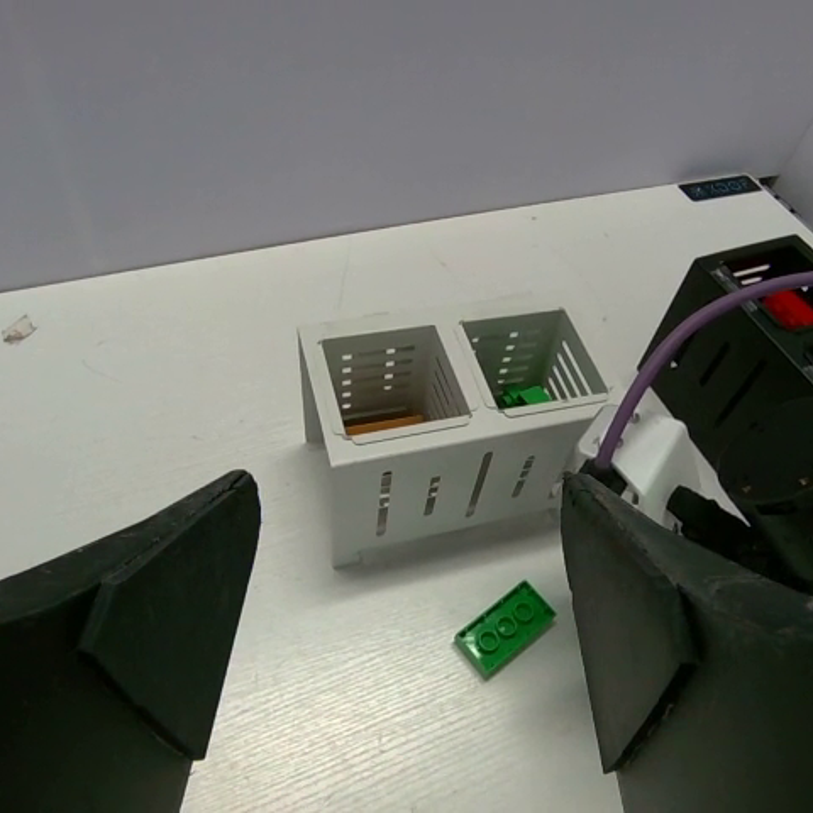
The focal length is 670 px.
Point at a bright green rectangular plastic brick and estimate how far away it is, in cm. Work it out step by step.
Pixel: (520, 617)
Endpoints: (470, 658), (541, 598)
Size in the image = √((541 - 470)² + (658 - 598)²) = 93 px
True size ≈ 6.4 cm
Depth = focal length · true size / size in the image = 670 · 6.4 / 93 = 46.1 cm
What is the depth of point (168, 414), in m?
0.518
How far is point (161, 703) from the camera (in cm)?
9.8
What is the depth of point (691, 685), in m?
0.075
